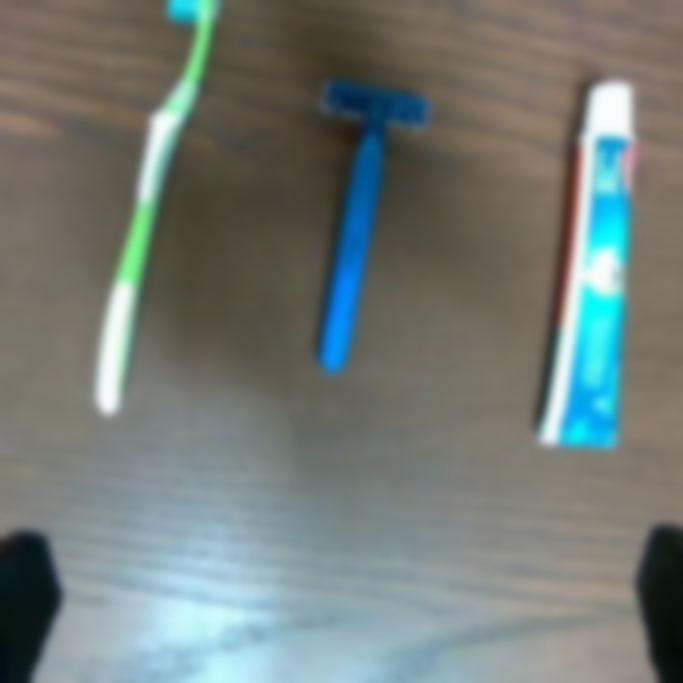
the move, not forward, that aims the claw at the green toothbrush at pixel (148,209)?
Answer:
7.0 centimeters to the left and 1.5 centimeters up
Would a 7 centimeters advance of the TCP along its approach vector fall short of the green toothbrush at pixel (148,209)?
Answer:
yes
